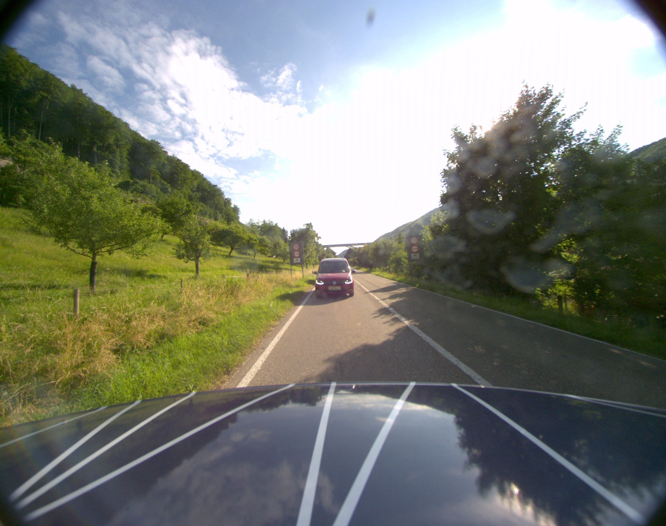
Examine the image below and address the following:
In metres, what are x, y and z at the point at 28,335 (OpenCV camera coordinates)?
(-5.60, 1.27, 4.27)

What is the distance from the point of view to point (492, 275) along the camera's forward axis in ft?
39.9

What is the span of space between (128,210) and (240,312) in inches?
220

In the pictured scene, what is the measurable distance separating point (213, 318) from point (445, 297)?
8.94 m

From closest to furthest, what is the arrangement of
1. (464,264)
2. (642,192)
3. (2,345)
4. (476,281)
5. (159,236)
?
(2,345) → (642,192) → (159,236) → (476,281) → (464,264)

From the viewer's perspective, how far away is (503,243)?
8.91 meters

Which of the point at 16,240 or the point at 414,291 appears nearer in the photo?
the point at 414,291

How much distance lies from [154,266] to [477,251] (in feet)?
74.8

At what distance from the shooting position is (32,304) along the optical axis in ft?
23.6

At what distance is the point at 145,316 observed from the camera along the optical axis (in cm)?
582

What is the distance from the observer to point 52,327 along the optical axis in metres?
4.87

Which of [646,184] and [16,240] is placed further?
[16,240]

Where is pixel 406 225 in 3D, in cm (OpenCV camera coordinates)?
(539, -296, 1742)

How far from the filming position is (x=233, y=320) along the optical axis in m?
6.41

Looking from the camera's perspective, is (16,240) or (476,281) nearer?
(476,281)

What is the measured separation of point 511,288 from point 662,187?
5.28m

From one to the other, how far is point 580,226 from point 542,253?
5.46 meters

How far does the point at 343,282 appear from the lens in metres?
9.94

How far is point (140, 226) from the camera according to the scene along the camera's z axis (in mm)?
8763

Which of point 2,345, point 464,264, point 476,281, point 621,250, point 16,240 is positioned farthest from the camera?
point 16,240

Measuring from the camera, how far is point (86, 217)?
7.86m

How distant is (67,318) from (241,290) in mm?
5200

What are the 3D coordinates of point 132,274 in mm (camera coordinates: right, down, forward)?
(-13393, 620, 15528)
